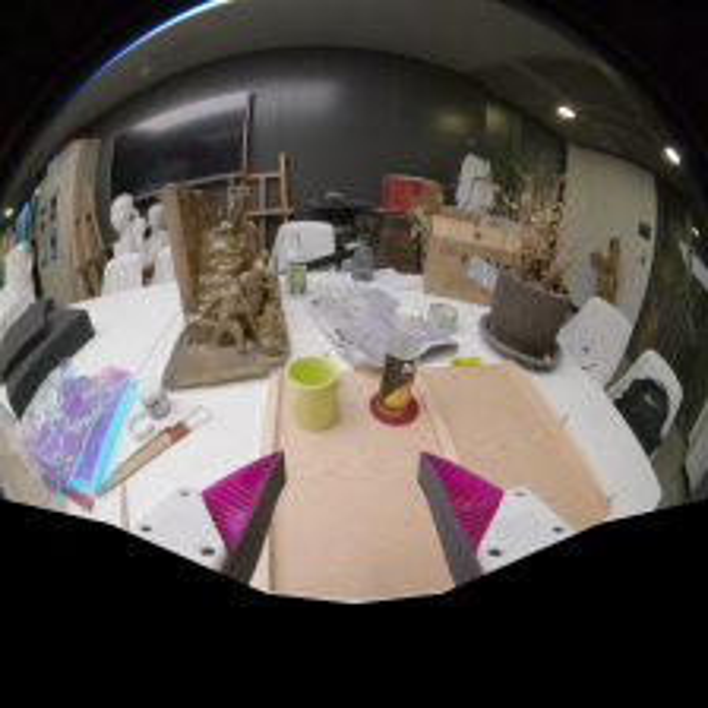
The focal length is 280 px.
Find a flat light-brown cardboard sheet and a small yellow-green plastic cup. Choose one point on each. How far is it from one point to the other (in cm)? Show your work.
Flat light-brown cardboard sheet: pixel (355, 491), depth ~ 34.3 cm
Small yellow-green plastic cup: pixel (314, 390), depth ~ 37.4 cm
Difference across the image ~ 14.9 cm
Depth difference = 37.4 - 34.3 = 3.1 cm
Total distance = sqrt(difference across the image**2 + depth difference**2) = sqrt(14.9**2 + 3.1**2) = 15.2 cm
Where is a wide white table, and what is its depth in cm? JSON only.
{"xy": [191, 444], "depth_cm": 37.5}
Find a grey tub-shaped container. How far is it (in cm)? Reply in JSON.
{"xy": [526, 317], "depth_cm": 56.5}
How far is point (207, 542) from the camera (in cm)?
6.2
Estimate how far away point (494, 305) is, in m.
0.659
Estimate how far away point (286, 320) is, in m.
0.718
